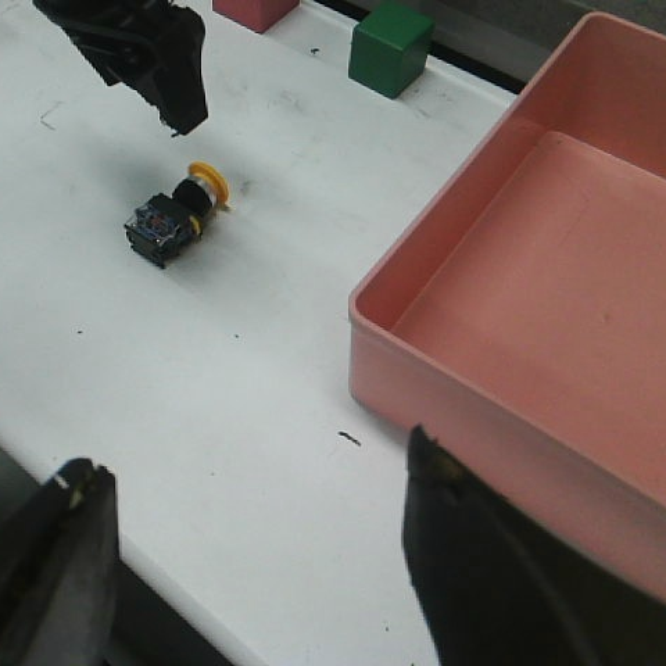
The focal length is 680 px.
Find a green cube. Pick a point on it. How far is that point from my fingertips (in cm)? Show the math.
Where the fingertips would meet: pixel (260, 504), depth ≈ 11.7 cm
Green cube: pixel (390, 42), depth ≈ 54.1 cm
Ahead = object depth - fingertip depth = 54.1 - 11.7 = 42.4 cm
Right of the fingertips ≈ 11.3 cm
Down from the fingertips ≈ -24.8 cm
Total distance = sqrt(ahead^2 + right^2 + down^2) = sqrt(42.4^2 + 11.3^2 + (-24.8)^2) = 50.4 cm
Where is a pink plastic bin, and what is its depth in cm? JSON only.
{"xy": [522, 322], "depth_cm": 45.5}
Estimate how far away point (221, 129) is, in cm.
56.4
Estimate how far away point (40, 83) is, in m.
0.596
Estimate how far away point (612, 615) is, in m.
0.066
